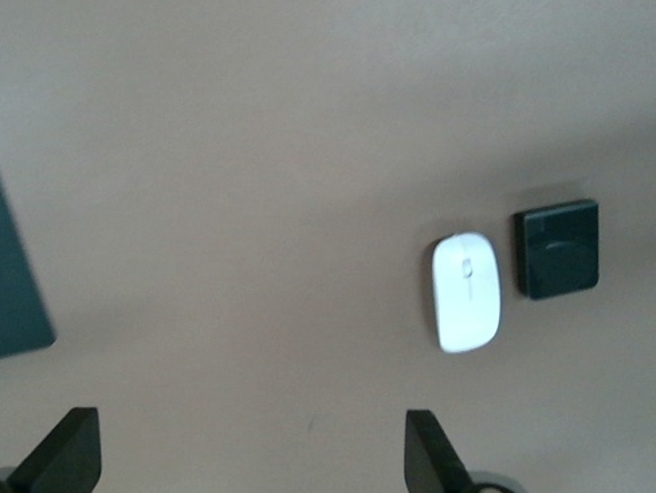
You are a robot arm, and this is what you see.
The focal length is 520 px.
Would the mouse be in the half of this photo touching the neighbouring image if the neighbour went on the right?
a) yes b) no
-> a) yes
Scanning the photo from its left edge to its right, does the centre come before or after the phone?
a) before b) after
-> a) before
